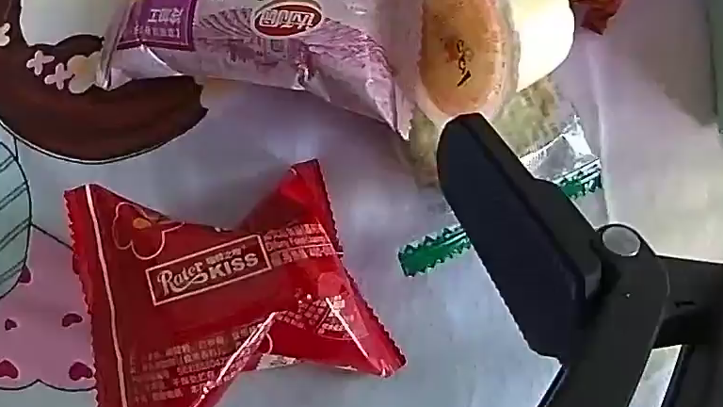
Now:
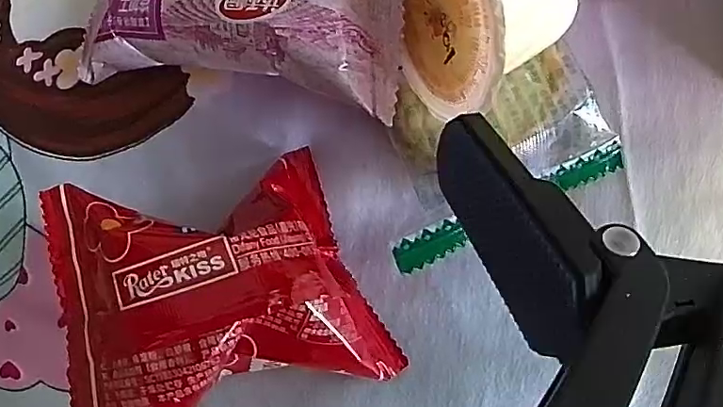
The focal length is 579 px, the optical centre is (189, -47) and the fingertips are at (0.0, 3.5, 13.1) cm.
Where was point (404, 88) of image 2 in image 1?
[416, 106]
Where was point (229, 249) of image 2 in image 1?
[262, 246]
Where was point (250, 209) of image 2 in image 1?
[267, 213]
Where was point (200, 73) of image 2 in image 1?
[216, 84]
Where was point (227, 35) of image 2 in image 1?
[260, 49]
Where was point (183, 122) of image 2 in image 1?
[195, 131]
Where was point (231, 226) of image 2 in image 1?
[249, 228]
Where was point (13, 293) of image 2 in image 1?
[14, 291]
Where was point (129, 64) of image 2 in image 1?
[148, 72]
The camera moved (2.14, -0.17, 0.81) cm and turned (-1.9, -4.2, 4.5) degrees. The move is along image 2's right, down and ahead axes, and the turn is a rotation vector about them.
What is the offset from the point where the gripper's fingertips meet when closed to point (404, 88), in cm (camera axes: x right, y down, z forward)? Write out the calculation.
Match in image 1: (416, 106)
Lens distortion: too large to triangulate
Depth ≈ 13.6 cm
Right of the camera ≈ 5.4 cm
Down from the camera ≈ 3.4 cm
Offset = (right, down, depth) - fingertips = (5.4, 3.4, 13.6) - (0.0, 3.5, 13.1) = (5.4, -0.1, 0.5) cm
Would closing now pinch that exact spot? no
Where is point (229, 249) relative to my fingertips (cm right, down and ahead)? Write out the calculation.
Match in image 1: (262, 246)
Lens distortion: large, but it mostly cancels out here
Corrected for the turn = (262, 246) rotated by (1.9, 4.2, -4.5) degrees = (326, 218)
Shift in x = 326 - 229 = 97 px
Pixels from centre = 326 - 189 = 137 px
Depth = (focal length × move right - pixels from centre × move ahead) / shift = (579 × 2.14 - 137 × 0.81) / 97 = (1239.06 - 110.97) / 97 = 1128.09 / 97 = 11.6 cm
Right of the camera ≈ 0.9 cm
Down from the camera ≈ 6.5 cm
Offset = (right, down, depth) - fingertips = (0.9, 6.5, 11.6) - (0.0, 3.5, 13.1) = (0.9, 3.0, -1.5) cm
Would closing now pinch that exact spot? no
